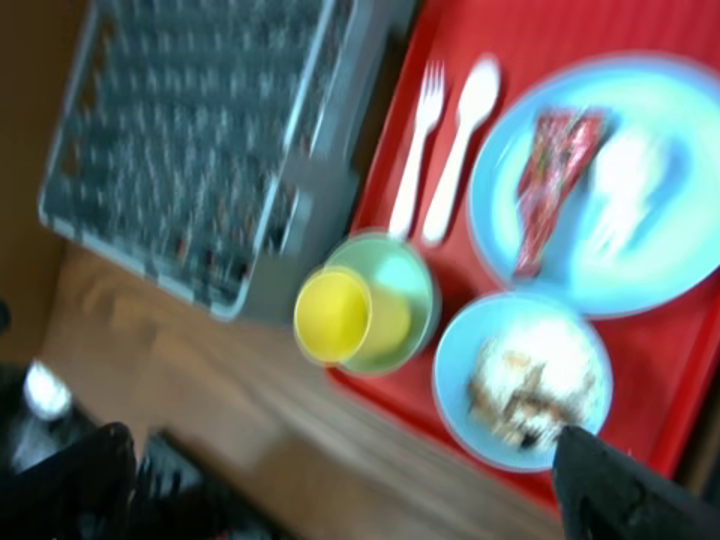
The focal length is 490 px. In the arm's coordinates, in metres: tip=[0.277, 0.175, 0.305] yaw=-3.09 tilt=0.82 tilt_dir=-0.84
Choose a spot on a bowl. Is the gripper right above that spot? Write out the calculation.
Bowl: pixel (503, 314)
Going straight down, the gripper lands at: (587, 382)
Error right in the picture ≈ -0.054 m
Error up in the picture ≈ 0.050 m
Picture right, in the arm's axes = (cos(yaw), sin(yaw)) = (cos(-3.09), sin(-3.09)) = (-0.999, -0.052)
Picture up, in the arm's axes = (-sin(yaw), cos(yaw)) = (0.052, -0.999)
Move = error right × picture right + error up × picture up = -0.054 × (-0.999, -0.052) + 0.050 × (0.052, -0.999) = (0.057, -0.047) m
Goal = tip + move = (0.277, 0.175) + (0.057, -0.047) = (0.334, 0.128) m
Distance to move = √(0.057² + (-0.047)²) = 0.074 m
Lined up (within 0.02 m)? 0.074 ≥ 0.02, so no
